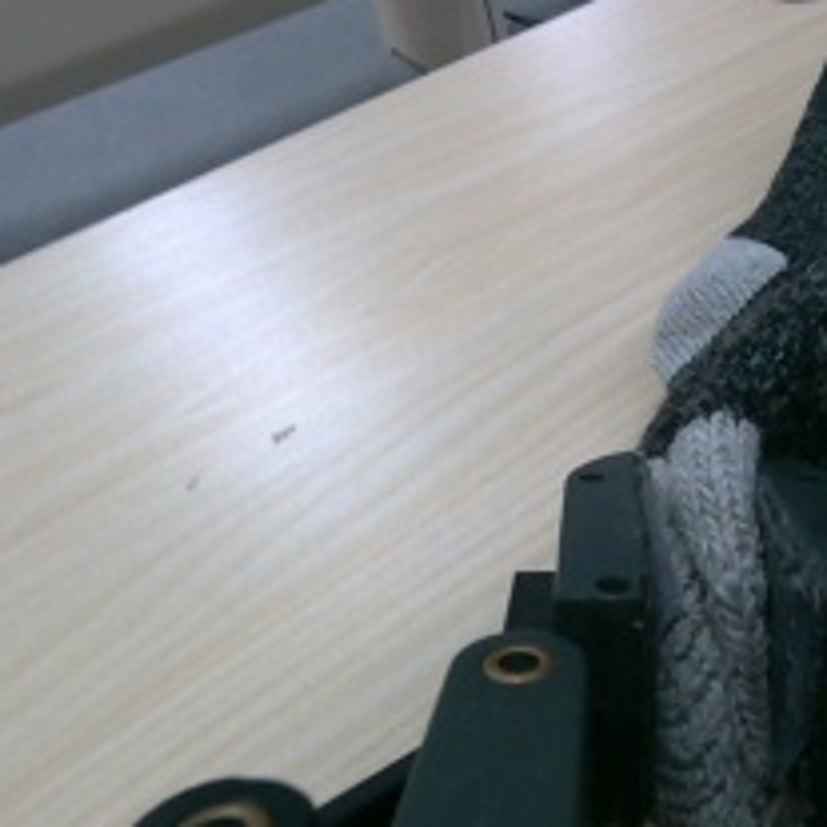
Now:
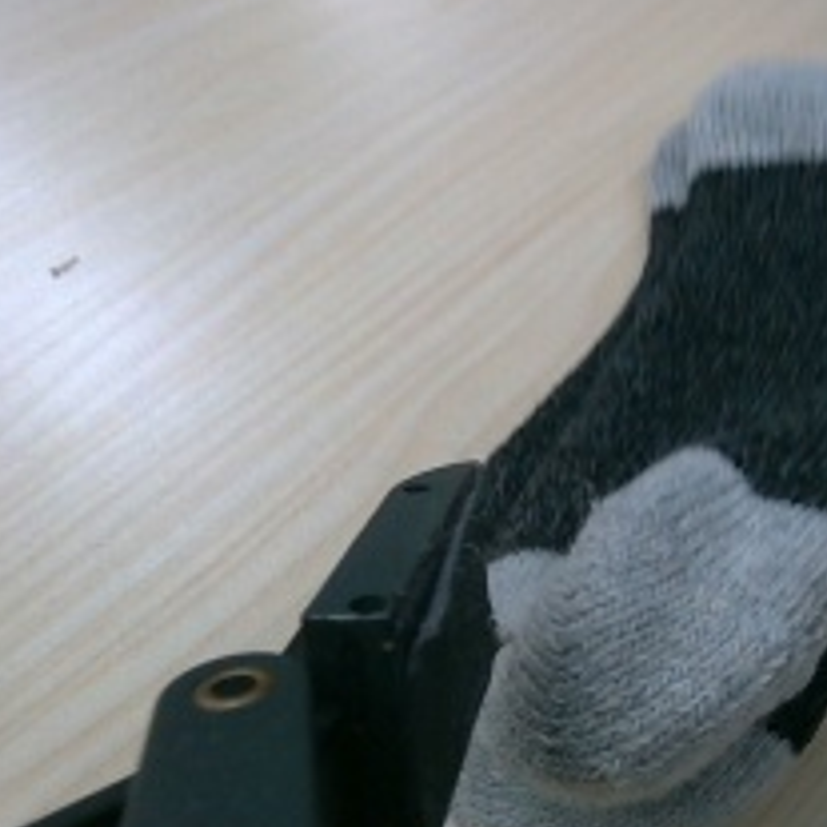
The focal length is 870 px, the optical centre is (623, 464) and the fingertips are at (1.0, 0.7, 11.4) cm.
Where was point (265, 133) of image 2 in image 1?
[465, 319]
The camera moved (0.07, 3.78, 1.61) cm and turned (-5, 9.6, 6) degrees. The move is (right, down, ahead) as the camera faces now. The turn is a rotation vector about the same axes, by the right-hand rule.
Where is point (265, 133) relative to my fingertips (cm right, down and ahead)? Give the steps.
Same point in image 1: (465, 319)
Lens distortion: small
Without the rotation = (465, 319) rotated by (5, -9.6, -6) degrees = (284, 257)
Shift in y = 257 - 133 = 124 px
Pixels from centre = 257 - 464 = -207 px
Depth = (focal length · move down - pixels from centre · move ahead) / shift = (870 · 3.78 - (-207) · 1.61) / 124 = (3288.6 - (-333.27)) / 124 = 3621.87 / 124 = 29.2 cm
Right of the camera = (x - centre x) · depth / focal length = (265 - 623) · 29.2 / 870 = -12.0 cm
Down from the camera = (y - centre y) · depth / focal length = (133 - 464) · 29.2 / 870 = -11.1 cm
From the fingertips = (right, down, depth) - fingertips = (-12.0, -11.1, 29.2) - (1.0, 0.7, 11.4) = (-13.0, -11.8, 17.8) cm
Between the fingers? no
